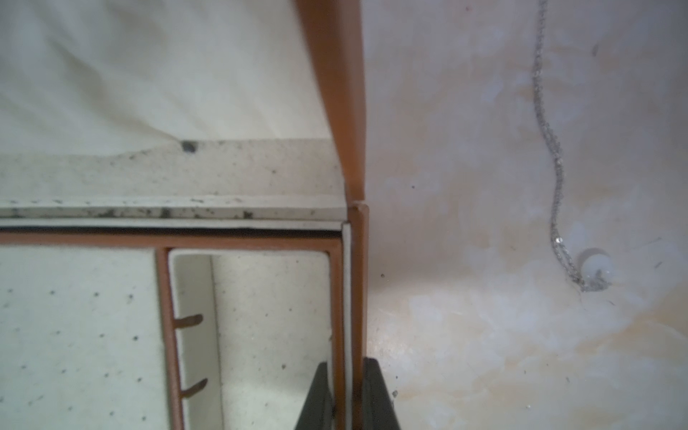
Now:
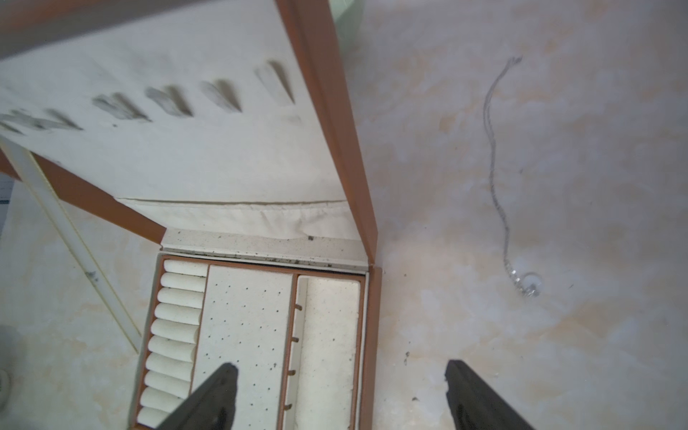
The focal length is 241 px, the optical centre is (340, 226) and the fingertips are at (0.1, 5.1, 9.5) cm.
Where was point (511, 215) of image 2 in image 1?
[565, 149]
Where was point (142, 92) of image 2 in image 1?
out of view
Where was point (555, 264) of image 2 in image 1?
[633, 231]
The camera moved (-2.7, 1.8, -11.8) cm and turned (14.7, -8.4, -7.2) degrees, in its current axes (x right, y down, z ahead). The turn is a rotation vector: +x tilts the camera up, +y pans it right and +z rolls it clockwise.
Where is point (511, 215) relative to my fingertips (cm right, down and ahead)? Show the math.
Same point in image 1: (565, 149)
Lens distortion: small
Without the rotation = (565, 149) rotated by (-14.7, 8.4, 7.2) degrees = (637, 240)
Disparity in x = 637 - 511 = 126 px
Pixels from centre = 637 - 340 = 297 px
Depth = (focal length · move right - pixels from centre · move ahead) / disparity = (241 · (-2.7) - 297 · (-11.8)) / 126 = (-650.7 - (-3504.6)) / 126 = 2853.9 / 126 = 22.7 cm
Right of the camera = (x - centre x) · depth / focal length = (511 - 340) · 22.7 / 241 = 16.1 cm
Down from the camera = (y - centre y) · depth / focal length = (215 - 226) · 22.7 / 241 = -1.0 cm
From the fingertips = (right, down, depth) - fingertips = (16.1, -1.0, 22.7) - (0.1, 5.1, 9.5) = (16.0, -6.1, 13.2) cm
Is that point where the fingertips would close? no
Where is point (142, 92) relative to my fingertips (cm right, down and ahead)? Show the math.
Same point in image 1: out of view, so can't triangulate
Depth ≈ 9.5 cm
Right of the camera ≈ -7.8 cm
Down from the camera ≈ -4.9 cm
From the fingertips = (right, down, depth) - fingertips = (-7.8, -4.9, 9.5) - (0.1, 5.1, 9.5) = (-7.9, -10.0, 0.0) cm
Is that point where the fingertips would close? no
